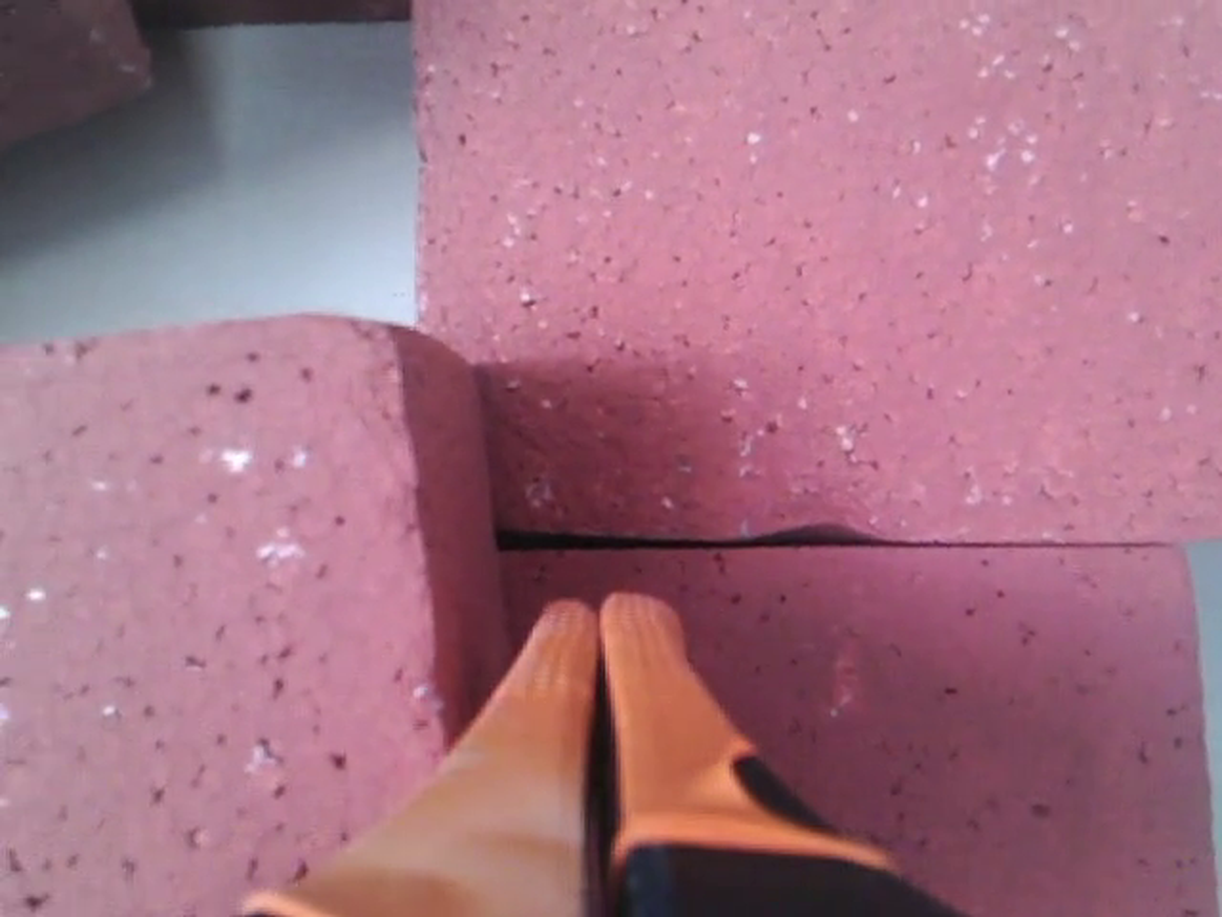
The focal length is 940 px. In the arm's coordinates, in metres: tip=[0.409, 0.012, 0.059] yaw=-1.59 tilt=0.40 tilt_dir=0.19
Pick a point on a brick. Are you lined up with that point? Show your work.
Brick: at (252, 629)
Spot straight below the gripper: (617, 622)
Gap right in the picture ≈ -0.038 m
Gap up in the picture ≈ 0.007 m
Picture right, in the arm's axes = (cos(yaw), sin(yaw)) = (cos(-1.59), sin(-1.59)) = (-0.019, -1.000)
Picture up, in the arm's axes = (-sin(yaw), cos(yaw)) = (1.000, -0.019)
Move = gap right · picture right + gap up · picture up = -0.038 · (-0.019, -1.000) + 0.007 · (1.000, -0.019) = (0.008, 0.038) m
Goal = tip + move = (0.409, 0.012) + (0.008, 0.038) = (0.417, 0.050) m
Length of the move = √(0.008² + 0.038²) = 0.039 m
Lined up (within 0.02 m)? 0.039 ≥ 0.02, so no
